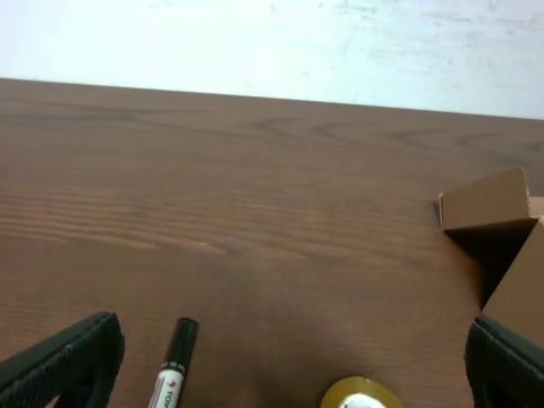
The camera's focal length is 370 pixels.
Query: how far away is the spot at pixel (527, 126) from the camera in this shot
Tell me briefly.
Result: About 0.557m from the camera.
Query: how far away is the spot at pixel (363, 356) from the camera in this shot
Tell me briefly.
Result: About 0.255m from the camera.
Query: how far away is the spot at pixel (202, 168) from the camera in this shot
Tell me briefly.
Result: About 0.429m from the camera.
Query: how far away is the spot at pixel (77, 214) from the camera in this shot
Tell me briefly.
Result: About 0.361m from the camera.
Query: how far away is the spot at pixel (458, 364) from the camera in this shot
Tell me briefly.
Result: About 0.251m from the camera.
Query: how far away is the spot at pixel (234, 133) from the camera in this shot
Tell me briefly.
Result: About 0.497m from the camera.
